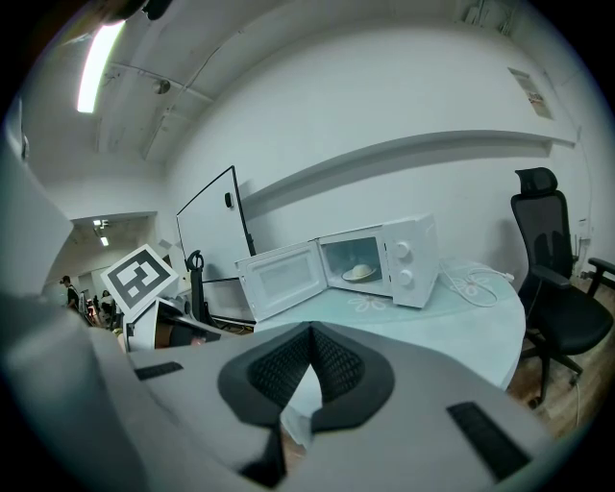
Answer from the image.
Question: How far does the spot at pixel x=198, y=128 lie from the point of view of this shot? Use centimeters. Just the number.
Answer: 140.9

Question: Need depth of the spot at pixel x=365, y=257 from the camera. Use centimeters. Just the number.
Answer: 78.4

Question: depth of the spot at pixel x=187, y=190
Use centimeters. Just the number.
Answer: 161.6

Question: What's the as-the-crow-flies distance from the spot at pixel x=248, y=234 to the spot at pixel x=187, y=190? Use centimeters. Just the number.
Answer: 152.6

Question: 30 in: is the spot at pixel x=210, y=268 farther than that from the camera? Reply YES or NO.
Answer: YES

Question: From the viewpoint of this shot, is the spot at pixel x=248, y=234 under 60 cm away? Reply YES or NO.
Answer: NO

